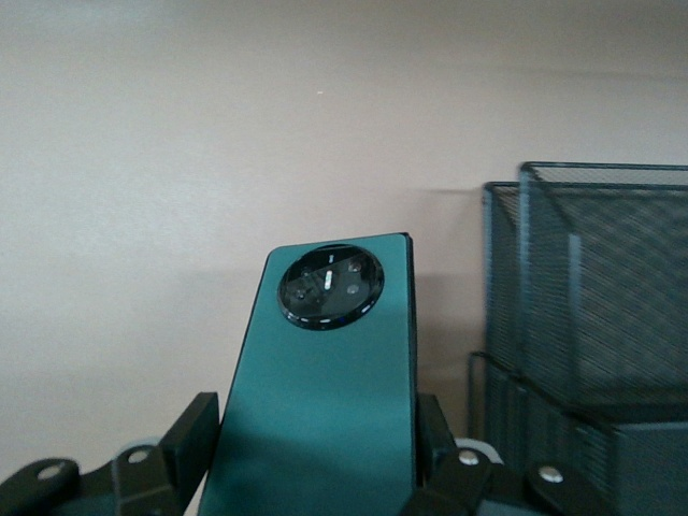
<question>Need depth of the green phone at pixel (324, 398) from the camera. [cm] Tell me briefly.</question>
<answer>From the viewpoint of this photo, the green phone at pixel (324, 398) is 13.8 cm away.</answer>
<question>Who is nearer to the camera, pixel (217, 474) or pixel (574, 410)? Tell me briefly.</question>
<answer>Between pixel (574, 410) and pixel (217, 474), the nearer to the camera turns out to be pixel (217, 474).</answer>
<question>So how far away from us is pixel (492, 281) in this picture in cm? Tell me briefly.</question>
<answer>The depth of pixel (492, 281) is 31.7 cm.</answer>
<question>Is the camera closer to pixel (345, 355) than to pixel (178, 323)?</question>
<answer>yes</answer>
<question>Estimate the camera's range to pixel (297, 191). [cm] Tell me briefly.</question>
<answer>The distance from the camera to pixel (297, 191) is 32.5 cm.</answer>
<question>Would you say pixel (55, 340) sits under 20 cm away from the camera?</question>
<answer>no</answer>
